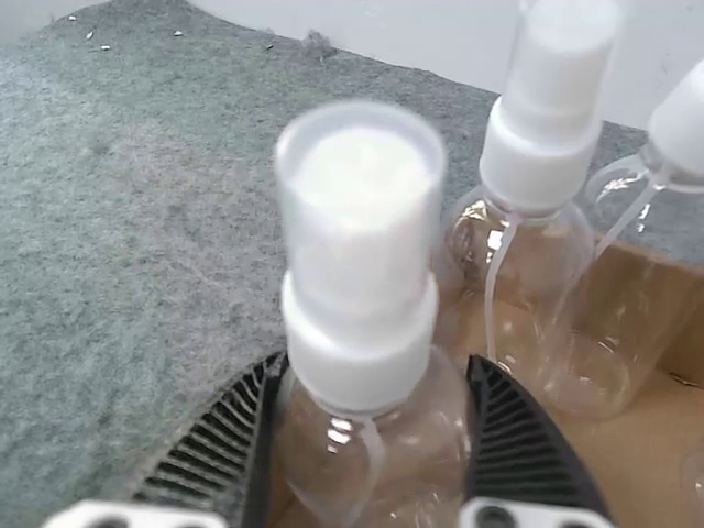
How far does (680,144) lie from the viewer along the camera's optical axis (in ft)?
0.38

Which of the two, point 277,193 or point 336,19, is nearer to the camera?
point 277,193

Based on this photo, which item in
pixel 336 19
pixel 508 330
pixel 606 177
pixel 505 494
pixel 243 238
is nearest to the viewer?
pixel 505 494

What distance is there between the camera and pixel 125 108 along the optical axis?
39.7cm

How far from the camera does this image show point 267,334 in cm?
23.3

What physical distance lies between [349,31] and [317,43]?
35 millimetres

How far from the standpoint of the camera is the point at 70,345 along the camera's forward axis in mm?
232

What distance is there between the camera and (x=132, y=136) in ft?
1.20

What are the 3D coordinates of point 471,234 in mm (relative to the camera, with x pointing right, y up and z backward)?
(30, 8, -137)

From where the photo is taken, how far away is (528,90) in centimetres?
9.1

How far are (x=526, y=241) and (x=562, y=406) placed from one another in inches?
3.82

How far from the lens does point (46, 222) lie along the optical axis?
298 millimetres

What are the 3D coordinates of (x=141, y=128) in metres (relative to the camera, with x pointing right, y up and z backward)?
(-0.166, 0.102, -0.373)

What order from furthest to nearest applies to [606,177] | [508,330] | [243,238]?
[243,238], [508,330], [606,177]

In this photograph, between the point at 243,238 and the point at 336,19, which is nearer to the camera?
the point at 243,238

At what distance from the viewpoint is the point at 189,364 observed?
0.22m

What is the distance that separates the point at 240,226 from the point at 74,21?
422 millimetres

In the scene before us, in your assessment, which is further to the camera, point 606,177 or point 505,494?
point 606,177

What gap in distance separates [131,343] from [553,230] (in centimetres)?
19.5

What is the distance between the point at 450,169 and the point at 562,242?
19.9cm

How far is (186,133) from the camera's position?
1.198ft

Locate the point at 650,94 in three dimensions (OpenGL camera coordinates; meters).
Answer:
(0.184, 0.109, -0.318)

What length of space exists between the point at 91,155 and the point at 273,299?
0.20 meters
